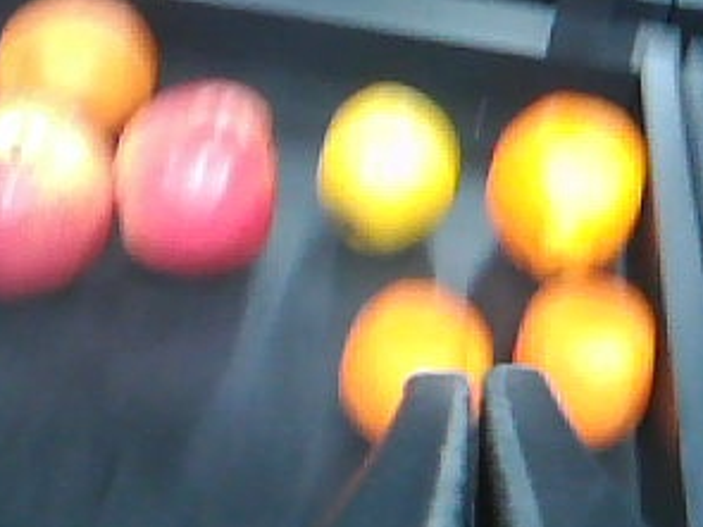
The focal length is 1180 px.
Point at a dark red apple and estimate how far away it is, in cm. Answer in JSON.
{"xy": [196, 163], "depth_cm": 62.8}
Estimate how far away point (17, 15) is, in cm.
81.8
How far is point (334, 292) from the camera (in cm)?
68.4
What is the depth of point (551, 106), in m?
0.82
